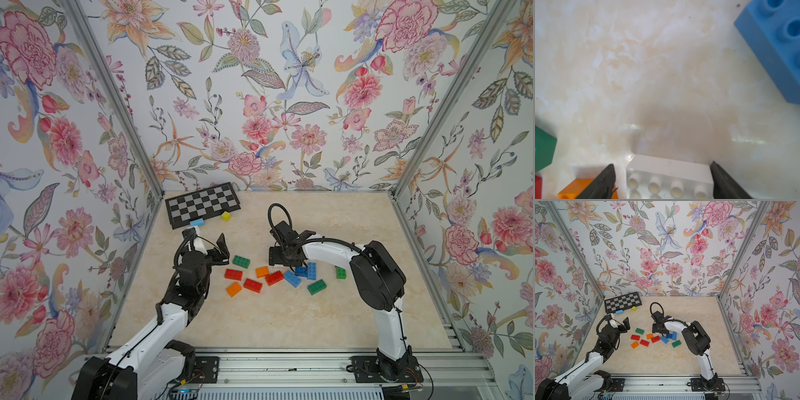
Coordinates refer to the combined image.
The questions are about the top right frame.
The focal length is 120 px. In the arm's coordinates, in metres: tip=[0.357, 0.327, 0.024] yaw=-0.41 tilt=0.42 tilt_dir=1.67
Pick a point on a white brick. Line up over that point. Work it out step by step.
White brick: pixel (668, 187)
Going straight down, the gripper lands at: (664, 173)
Offset right in the image ≈ 0.005 m
Offset up in the image ≈ -0.003 m
Image right, in the arm's axes = (cos(yaw), sin(yaw)) = (cos(-0.41), sin(-0.41)) = (0.917, -0.399)
Image up, in the arm's axes = (-sin(yaw), cos(yaw)) = (0.399, 0.917)
Move = offset right × image right + offset up × image up = 0.005 × (0.917, -0.399) + (-0.003) × (0.399, 0.917) = (0.003, -0.005) m
Goal = tip + move = (0.357, 0.327) + (0.003, -0.005) = (0.360, 0.322) m
Distance to move = √(0.003² + (-0.005)²) = 0.006 m
Lined up to begin with (within 0.02 m)? 0.006 < 0.02, so yes
